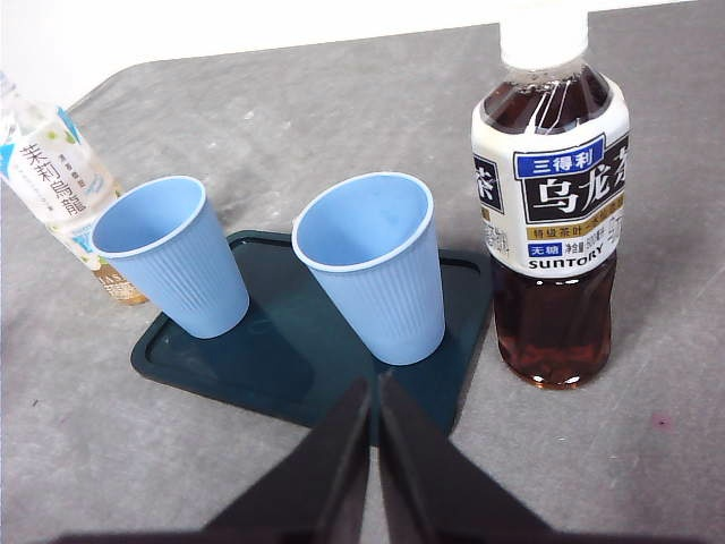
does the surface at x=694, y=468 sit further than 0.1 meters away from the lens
Yes.
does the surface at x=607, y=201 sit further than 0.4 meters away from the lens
No.
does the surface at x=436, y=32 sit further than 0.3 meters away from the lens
Yes.
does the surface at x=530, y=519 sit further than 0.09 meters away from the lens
No.
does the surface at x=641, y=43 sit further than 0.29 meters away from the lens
Yes.
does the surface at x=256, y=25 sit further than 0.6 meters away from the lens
Yes.
